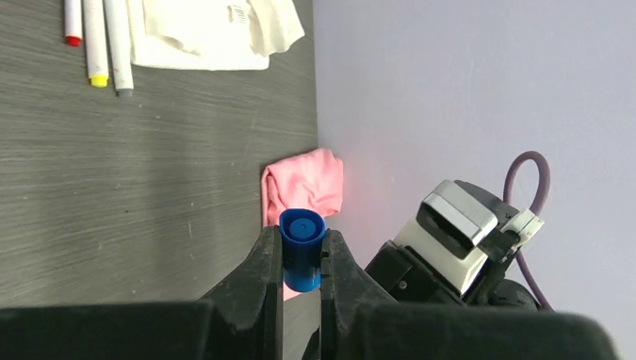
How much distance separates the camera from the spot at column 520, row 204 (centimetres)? roughly 67.4 cm
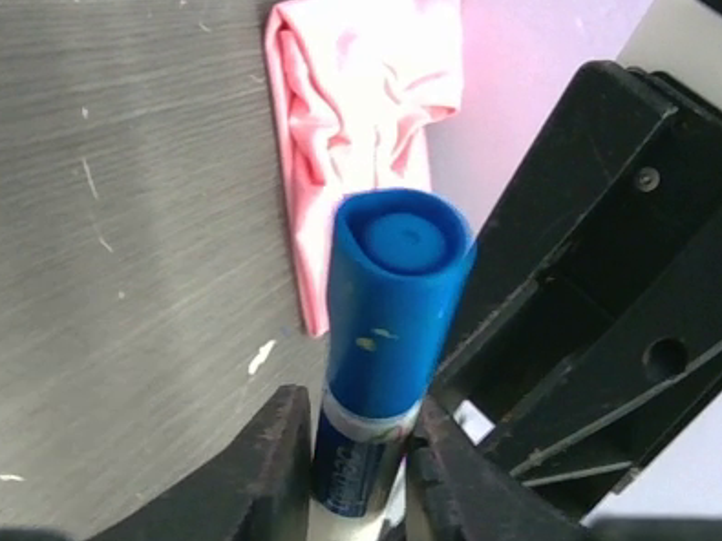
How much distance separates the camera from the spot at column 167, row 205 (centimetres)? roughly 34.8 cm
